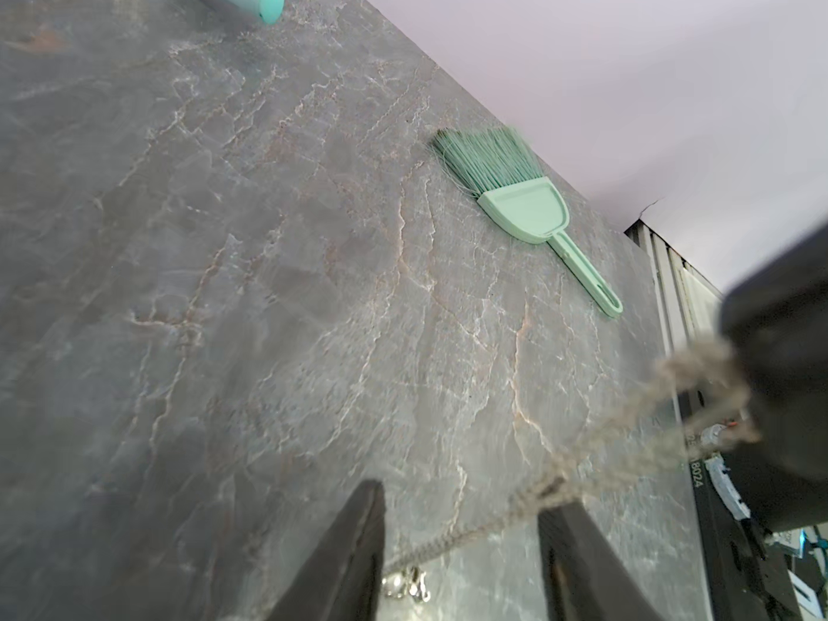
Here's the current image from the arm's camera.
> Does the clasp at [405, 584] lie to the left of the claw here?
Yes
> Is the green hand brush at [520, 203] at a larger or smaller distance from the camera than the clasp at [405, 584]? Say farther or closer.
Farther
> Please indicate whether the gripper jaws are to the right or left of the green hand brush at [520, 203] in the image.
Left
> To put the green hand brush at [520, 203] at the clasp at [405, 584], which way in the frame must it move? Answer with up or down.
Down
